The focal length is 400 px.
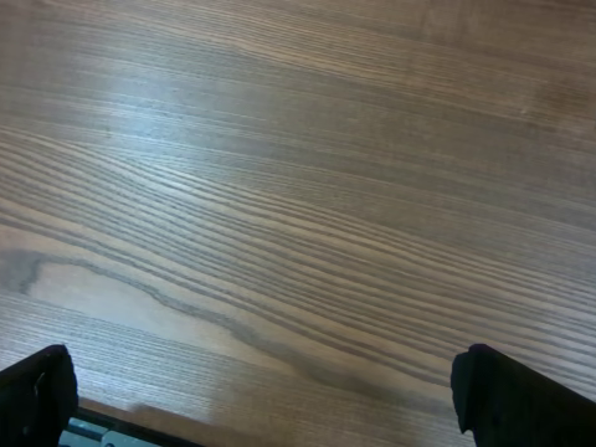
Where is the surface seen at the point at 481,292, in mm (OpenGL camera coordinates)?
(158, -60, -360)

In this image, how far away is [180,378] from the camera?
35.8cm

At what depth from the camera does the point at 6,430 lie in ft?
0.229

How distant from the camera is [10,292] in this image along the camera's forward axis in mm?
364

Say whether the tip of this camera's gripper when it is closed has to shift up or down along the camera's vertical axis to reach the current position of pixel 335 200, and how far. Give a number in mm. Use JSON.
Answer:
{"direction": "up", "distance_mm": 55}

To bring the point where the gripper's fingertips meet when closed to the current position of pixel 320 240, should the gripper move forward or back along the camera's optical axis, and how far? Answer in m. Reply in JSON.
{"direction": "forward", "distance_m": 0.269}

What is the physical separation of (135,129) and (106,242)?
0.110m

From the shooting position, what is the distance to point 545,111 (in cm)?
36.8

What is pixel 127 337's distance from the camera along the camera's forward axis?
0.361 metres

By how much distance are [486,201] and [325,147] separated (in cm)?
14.8

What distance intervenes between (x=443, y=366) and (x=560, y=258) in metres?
0.137

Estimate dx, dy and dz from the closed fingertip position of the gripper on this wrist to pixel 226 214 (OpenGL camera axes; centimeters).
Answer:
(-5.8, 4.2, -27.1)

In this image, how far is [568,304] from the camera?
359mm

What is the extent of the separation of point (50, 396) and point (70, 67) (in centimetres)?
38.7

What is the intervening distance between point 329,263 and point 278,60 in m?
0.193

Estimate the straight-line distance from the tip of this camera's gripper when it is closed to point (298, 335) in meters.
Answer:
0.272

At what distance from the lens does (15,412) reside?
0.234 feet

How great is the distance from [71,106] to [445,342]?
408mm

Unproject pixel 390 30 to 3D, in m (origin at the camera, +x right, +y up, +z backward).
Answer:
(0.084, 0.177, -0.374)

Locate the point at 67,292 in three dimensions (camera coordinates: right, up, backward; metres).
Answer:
(-0.217, -0.065, -0.364)

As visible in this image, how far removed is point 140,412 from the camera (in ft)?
1.170

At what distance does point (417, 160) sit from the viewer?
36.7 centimetres
